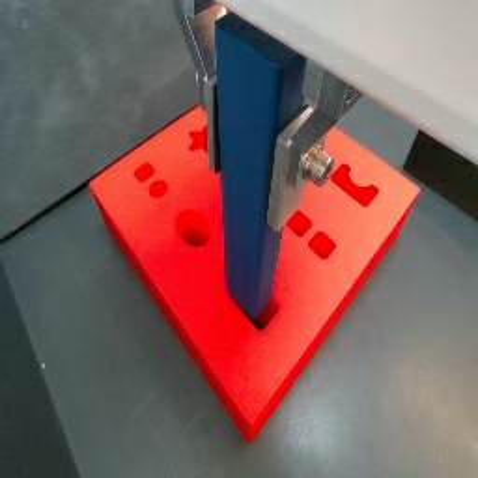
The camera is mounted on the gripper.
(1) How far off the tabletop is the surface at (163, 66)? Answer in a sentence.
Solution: It's 48 mm up.
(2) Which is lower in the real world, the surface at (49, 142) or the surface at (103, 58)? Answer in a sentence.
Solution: It's the surface at (49, 142).
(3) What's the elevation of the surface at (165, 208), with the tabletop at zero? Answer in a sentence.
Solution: Its height is 50 mm.
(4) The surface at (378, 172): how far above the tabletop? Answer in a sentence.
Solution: It's 49 mm up.
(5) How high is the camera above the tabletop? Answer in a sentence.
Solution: It's 245 mm up.
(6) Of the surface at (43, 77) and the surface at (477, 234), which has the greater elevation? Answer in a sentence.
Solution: The surface at (43, 77) is higher.
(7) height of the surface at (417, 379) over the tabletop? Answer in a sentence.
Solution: It's 0 mm up.
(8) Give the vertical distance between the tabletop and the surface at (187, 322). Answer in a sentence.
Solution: It's 49 mm up.
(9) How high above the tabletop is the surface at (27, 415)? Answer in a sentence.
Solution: Its height is 27 mm.
